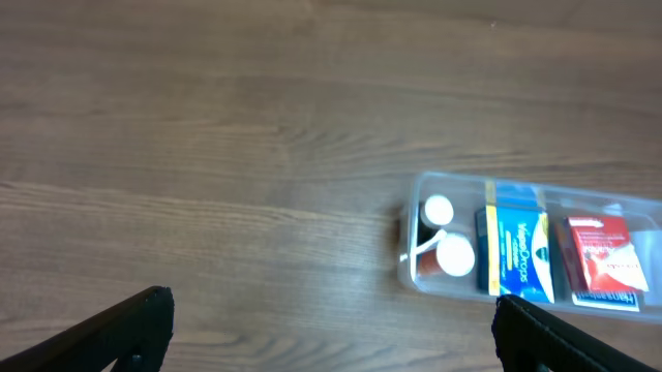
Question: Determine whether the white cap at (456, 256) is narrower than 2.6 inches. (yes/no)
Answer: yes

Question: Edge to edge, how wide is the red box? In inches, please.
Answer: 3.1

Question: The white cap at (456, 256) or the red box, farther from camera?
Answer: red box

